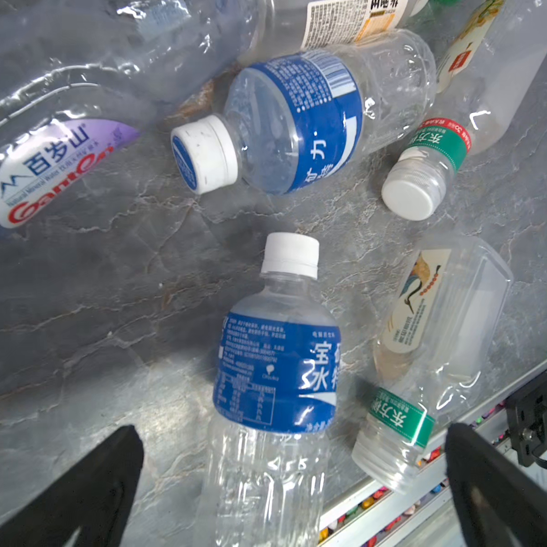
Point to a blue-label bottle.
276,374

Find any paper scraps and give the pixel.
Can't see any paper scraps

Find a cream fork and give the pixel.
Not found

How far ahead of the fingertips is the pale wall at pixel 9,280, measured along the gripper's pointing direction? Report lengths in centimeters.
Not in this picture

